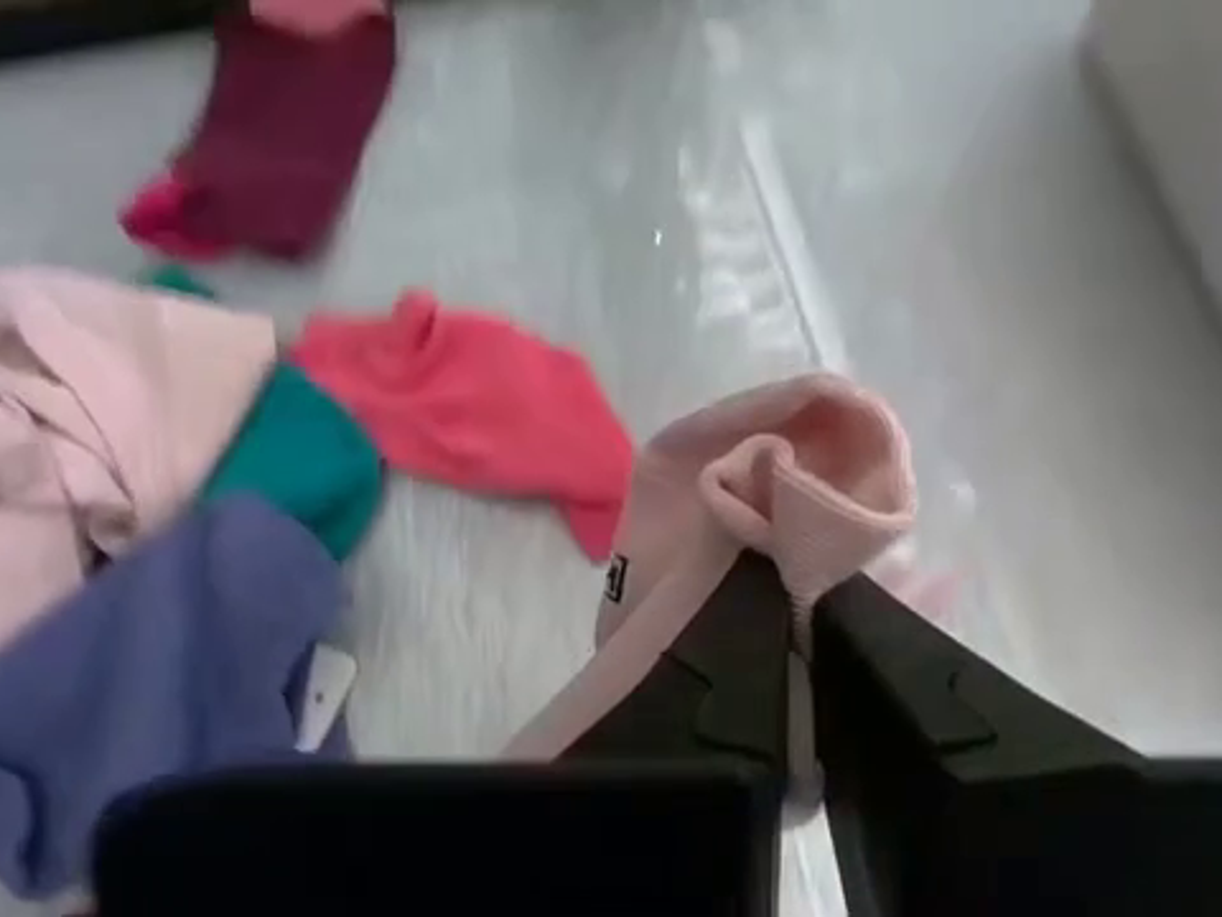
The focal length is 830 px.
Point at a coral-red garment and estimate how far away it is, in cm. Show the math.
Position in the image: (477, 403)
Opposite edges: (436, 480), (508, 323)
Size in the image = √((508 - 436)² + (480 - 323)²) = 173 px
True size ≈ 6.9 cm
Distance = focal length × true size / size in the image = 830 × 6.9 / 173 = 33.1 cm
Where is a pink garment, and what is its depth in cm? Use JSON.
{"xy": [82, 380], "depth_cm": 29.1}
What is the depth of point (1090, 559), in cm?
31.4
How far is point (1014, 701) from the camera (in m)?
0.066
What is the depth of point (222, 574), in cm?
26.6
